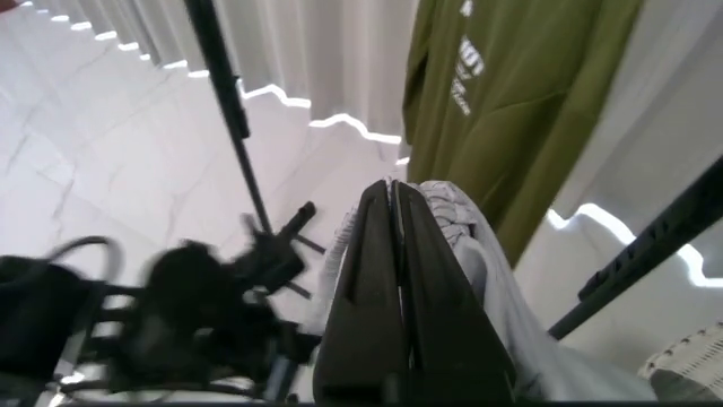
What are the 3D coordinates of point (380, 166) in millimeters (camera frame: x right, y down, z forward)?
(77, -133, 1368)

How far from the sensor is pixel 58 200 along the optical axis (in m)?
1.260

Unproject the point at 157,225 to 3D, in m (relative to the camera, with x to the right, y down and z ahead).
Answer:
(-0.660, 0.076, 1.198)

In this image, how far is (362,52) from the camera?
4.106ft

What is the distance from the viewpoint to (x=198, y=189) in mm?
1294

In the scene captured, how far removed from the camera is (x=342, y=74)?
1.366 meters

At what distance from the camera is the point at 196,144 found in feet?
4.732

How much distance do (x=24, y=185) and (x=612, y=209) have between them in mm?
2003

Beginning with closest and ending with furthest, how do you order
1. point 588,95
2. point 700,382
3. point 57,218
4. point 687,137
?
point 588,95, point 700,382, point 687,137, point 57,218

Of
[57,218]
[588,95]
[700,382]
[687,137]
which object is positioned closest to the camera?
[588,95]

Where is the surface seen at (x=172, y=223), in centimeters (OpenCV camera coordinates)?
(-61.5, 6.8, 120.4)

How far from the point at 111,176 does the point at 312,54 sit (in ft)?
2.808

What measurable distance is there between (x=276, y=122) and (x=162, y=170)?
0.471m

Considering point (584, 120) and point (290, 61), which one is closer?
point (584, 120)

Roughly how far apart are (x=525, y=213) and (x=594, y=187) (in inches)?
36.25

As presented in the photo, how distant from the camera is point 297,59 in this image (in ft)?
4.627

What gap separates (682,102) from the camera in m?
0.866

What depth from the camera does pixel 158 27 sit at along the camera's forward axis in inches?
64.85

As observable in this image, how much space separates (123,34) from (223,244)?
4.533 feet

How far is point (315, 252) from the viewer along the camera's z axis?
1.135 metres

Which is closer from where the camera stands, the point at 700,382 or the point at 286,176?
the point at 700,382

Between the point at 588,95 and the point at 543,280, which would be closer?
the point at 588,95

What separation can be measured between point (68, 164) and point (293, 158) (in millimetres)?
840
